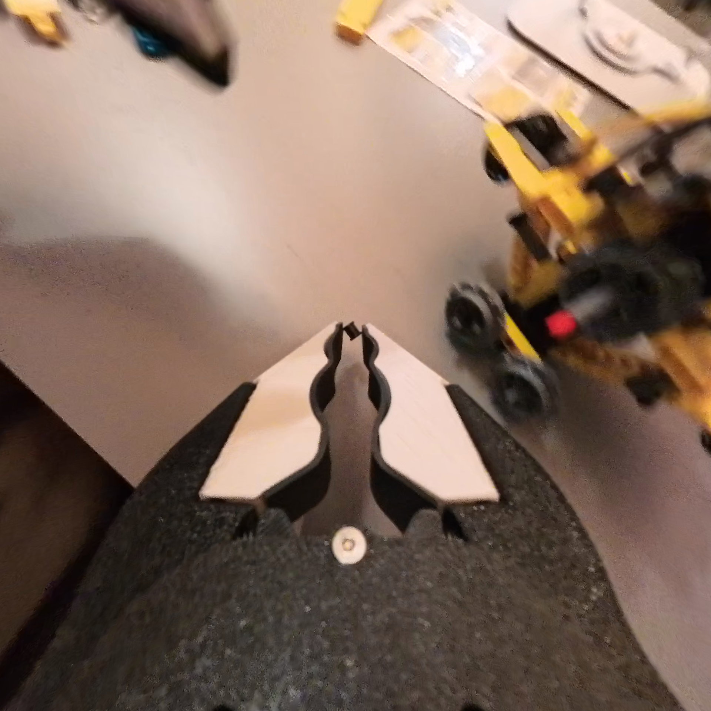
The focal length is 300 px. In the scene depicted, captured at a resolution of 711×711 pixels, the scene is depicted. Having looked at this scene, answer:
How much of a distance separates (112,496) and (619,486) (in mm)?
274

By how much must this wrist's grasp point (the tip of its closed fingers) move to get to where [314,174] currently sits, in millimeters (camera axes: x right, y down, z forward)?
(-29, -111, 53)

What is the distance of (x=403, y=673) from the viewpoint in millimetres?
39

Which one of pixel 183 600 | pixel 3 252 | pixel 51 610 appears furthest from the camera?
pixel 3 252

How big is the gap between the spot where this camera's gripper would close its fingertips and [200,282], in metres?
0.093

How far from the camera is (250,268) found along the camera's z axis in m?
0.177

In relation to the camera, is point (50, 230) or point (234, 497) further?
point (50, 230)

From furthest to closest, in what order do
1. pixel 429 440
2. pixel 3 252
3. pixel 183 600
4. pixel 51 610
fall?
pixel 3 252 > pixel 51 610 > pixel 429 440 > pixel 183 600

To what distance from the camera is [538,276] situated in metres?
0.163

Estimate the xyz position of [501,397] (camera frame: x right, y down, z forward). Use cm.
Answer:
(8.4, 2.4, 17.3)

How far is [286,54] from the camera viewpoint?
0.235 m

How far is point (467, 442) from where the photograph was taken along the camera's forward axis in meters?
0.076

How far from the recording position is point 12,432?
0.429ft

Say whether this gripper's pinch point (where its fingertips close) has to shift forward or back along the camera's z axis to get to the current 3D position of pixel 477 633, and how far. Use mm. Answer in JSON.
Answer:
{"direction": "back", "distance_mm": 110}

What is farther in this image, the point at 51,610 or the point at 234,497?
the point at 51,610

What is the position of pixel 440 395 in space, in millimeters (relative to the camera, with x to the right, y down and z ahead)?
(26, 12, 91)

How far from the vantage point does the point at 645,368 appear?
0.513 ft

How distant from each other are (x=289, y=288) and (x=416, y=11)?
0.324 metres

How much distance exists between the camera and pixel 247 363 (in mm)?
160

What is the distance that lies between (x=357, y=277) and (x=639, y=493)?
0.215 metres

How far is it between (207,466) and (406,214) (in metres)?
0.201

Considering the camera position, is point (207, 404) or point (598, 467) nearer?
point (207, 404)

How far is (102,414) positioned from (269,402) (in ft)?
0.356

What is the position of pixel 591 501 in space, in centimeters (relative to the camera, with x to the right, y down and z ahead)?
(13.6, 8.4, 17.2)

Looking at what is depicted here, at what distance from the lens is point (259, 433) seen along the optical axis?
0.256 ft

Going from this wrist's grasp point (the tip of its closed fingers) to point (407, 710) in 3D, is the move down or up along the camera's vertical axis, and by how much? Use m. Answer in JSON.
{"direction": "down", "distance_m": 0.058}

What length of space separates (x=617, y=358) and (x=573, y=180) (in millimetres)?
100
